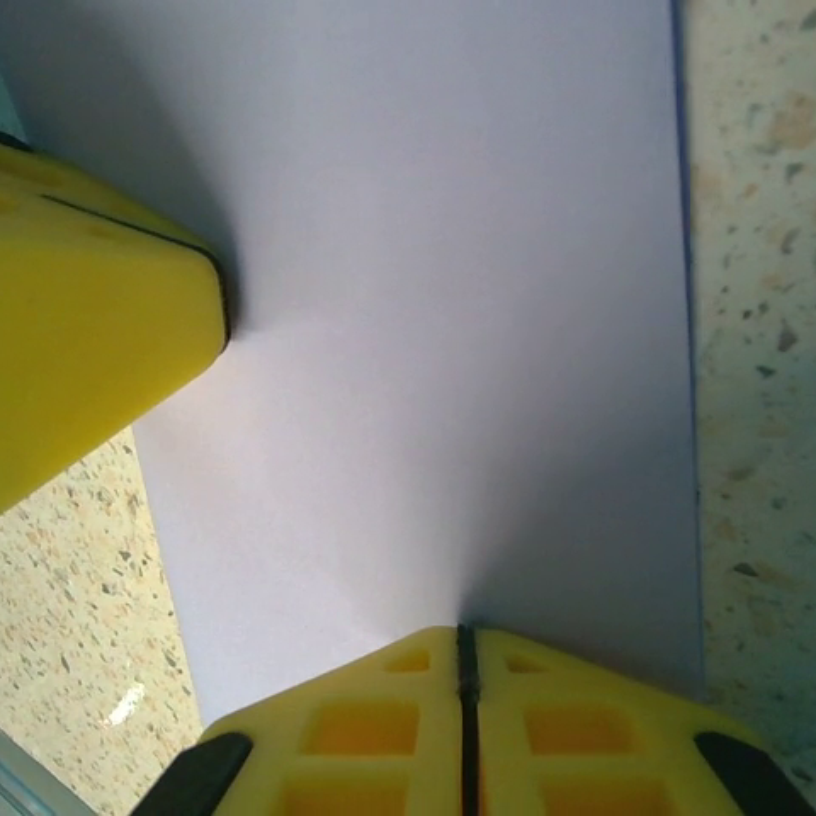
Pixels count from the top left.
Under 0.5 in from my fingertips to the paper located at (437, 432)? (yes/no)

no

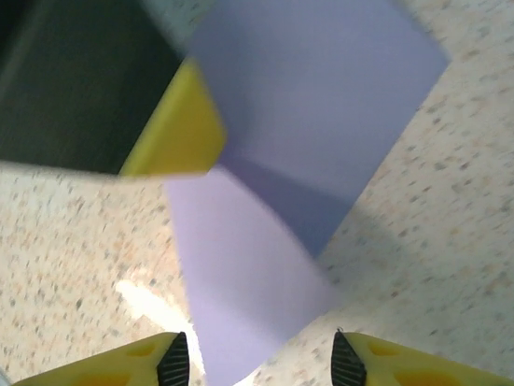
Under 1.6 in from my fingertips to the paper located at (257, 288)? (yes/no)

no

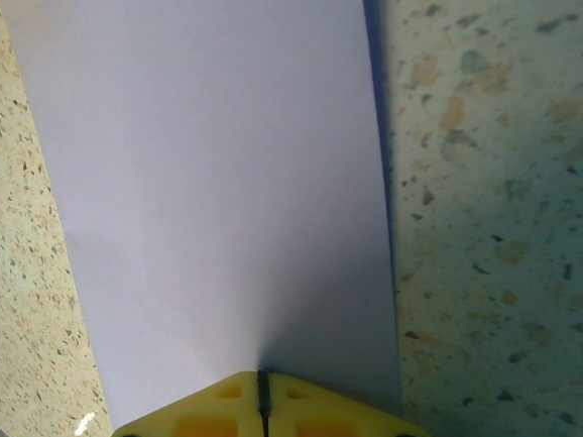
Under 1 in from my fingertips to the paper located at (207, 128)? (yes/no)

no

